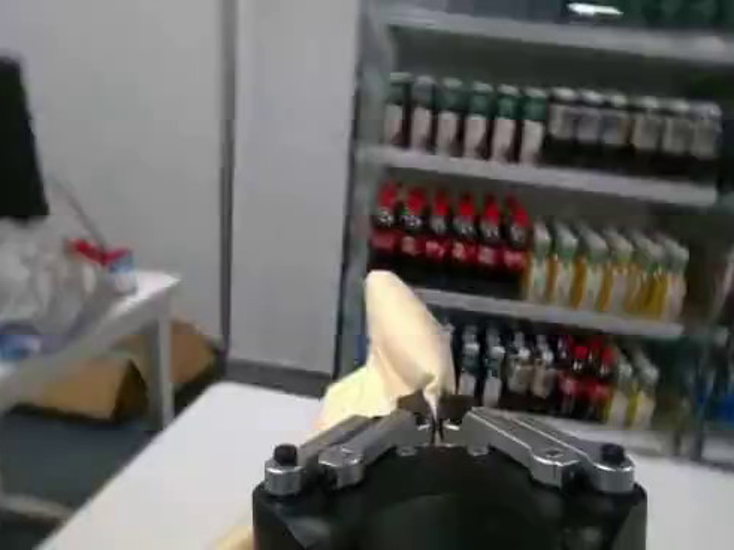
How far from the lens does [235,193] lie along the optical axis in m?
2.008

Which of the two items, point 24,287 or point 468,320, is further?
point 468,320

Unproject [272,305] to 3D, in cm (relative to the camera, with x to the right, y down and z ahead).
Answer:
(-39.1, 12.9, 210.2)

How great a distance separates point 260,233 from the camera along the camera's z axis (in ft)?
6.656

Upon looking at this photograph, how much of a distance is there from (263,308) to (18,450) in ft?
3.026

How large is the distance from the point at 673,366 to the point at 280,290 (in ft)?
4.744

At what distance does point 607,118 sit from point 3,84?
1.314m

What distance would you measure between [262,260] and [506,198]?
1032mm

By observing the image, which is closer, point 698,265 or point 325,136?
point 698,265

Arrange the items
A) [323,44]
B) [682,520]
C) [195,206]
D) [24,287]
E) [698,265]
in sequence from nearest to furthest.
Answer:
[682,520] < [24,287] < [698,265] < [323,44] < [195,206]

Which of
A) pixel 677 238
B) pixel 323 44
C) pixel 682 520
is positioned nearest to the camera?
pixel 682 520

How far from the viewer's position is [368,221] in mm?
1380

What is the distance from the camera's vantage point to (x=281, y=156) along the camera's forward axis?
6.371ft

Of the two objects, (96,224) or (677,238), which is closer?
(677,238)

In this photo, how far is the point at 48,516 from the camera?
1.312 metres

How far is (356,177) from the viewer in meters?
1.208

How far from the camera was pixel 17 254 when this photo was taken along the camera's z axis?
2.566 feet

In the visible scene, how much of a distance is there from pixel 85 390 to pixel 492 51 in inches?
67.40

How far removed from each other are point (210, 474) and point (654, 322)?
118.3cm

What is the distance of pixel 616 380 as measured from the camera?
1317 mm

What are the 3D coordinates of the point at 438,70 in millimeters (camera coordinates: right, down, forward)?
(224, -633, 1524)

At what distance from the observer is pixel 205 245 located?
2.101 meters

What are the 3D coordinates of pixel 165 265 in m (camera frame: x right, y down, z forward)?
(-0.853, -0.041, 2.161)
